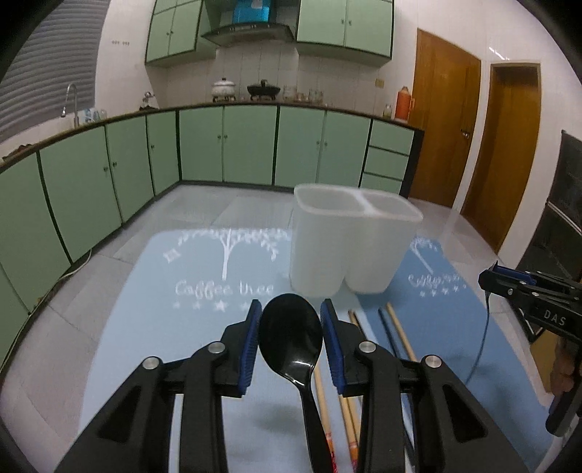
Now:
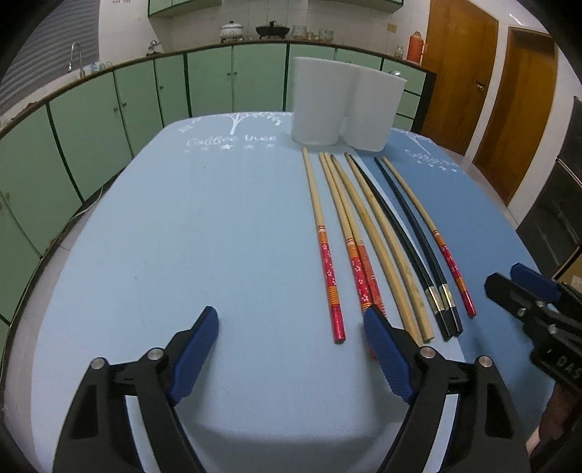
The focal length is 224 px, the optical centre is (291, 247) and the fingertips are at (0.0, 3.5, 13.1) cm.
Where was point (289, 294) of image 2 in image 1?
out of view
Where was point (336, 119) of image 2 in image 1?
[341, 272]
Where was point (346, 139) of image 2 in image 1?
[349, 282]
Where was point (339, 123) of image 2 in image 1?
[344, 273]
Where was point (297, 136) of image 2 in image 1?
[296, 289]
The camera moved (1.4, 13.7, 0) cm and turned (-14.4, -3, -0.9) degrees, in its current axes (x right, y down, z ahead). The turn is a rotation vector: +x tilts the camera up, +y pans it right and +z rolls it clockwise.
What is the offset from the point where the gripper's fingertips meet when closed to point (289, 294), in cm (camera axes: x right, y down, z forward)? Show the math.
Same point in image 1: out of view, so can't triangulate
Estimated depth ≈ 13.7 cm
Right of the camera = (x - centre x) × depth / focal length = (289 - 291) × 13.7 / 224 = -0.1 cm
Down from the camera = (y - centre y) × depth / focal length = (294 - 247) × 13.7 / 224 = 2.9 cm
Offset = (right, down, depth) - fingertips = (-0.1, 2.9, 13.7) - (0.0, 3.5, 13.1) = (-0.1, -0.6, 0.6) cm
Between the fingers? maybe
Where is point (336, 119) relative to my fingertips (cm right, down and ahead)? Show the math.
Same point in image 1: (341, 272)
Lens distortion: too large to triangulate
Estimated depth ≈ 26.1 cm
Right of the camera ≈ 6.1 cm
Down from the camera ≈ -17.2 cm
Offset = (right, down, depth) - fingertips = (6.1, -17.2, 26.1) - (0.0, 3.5, 13.1) = (6.1, -20.7, 13.0) cm
Between the fingers? no
